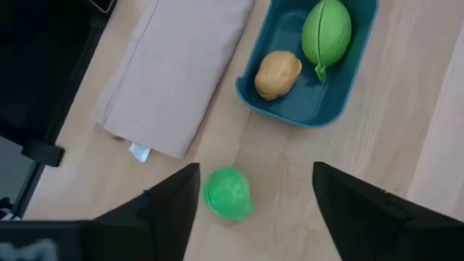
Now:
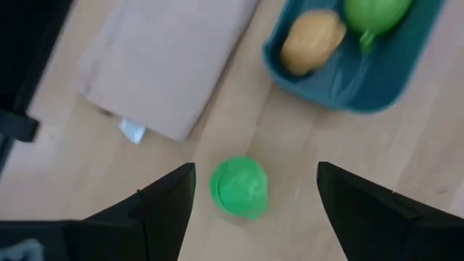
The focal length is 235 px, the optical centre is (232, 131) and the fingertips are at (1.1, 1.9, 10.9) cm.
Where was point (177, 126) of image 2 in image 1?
[175, 144]
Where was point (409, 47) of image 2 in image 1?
[347, 76]
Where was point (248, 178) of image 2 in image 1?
[231, 184]
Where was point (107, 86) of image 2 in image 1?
[119, 117]
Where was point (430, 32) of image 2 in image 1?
[358, 65]
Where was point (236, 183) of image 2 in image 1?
[222, 188]
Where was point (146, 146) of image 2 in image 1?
[151, 164]
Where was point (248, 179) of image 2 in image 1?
[231, 184]
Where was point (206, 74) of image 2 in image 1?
[197, 104]
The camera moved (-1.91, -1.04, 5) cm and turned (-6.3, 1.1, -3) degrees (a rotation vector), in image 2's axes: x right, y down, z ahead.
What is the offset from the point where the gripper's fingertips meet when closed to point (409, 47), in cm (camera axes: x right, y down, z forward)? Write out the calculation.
In image 1: (347, 76)
Lens distortion: small
With the camera's turn undone = (347, 76) rotated by (6.3, -1.1, 3) degrees = (348, 55)
Parallax in x = 348 − 409 = -61 px
Pixels from centre = 348 − 232 = 116 px
Depth = (focal length × move right − pixels from centre × move ahead) ÷ parallax = (235 × (-1.91) − 116 × 5) ÷ (-61) = (-448.85 − 580) ÷ (-61) = -1028.85 ÷ (-61) = 16.9 cm
Right of the camera ≈ 12.9 cm
Down from the camera ≈ -6.1 cm
From the fingertips = (right, down, depth) − fingertips = (12.9, -6.1, 16.9) − (1.1, 1.9, 10.9) = (11.8, -8.0, 6.0) cm
Is that point where the fingertips would close? no
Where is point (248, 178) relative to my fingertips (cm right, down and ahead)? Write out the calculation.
In image 1: (231, 184)
Lens distortion: small
With the camera's turn undone = (231, 184) rotated by (6.3, -1.1, 3) degrees = (224, 157)
Parallax in x = 224 − 248 = -24 px
Pixels from centre = 224 − 232 = -8 px
Depth = (focal length × move right − pixels from centre × move ahead) ÷ parallax = (235 × (-1.91) − (-8) × 5) ÷ (-24) = (-448.85 − (-40)) ÷ (-24) = -408.85 ÷ (-24) = 17.0 cm
Right of the camera = (x − centre x) × depth ÷ focal length = (248 − 232) × 17.0 ÷ 235 = 1.2 cm
Down from the camera = (y − centre y) × depth ÷ focal length = (178 − 131) × 17.0 ÷ 235 = 3.4 cm
From the fingertips = (right, down, depth) − fingertips = (1.2, 3.4, 17.0) − (1.1, 1.9, 10.9) = (0.1, 1.5, 6.1) cm
Is that point where the fingertips would close? no
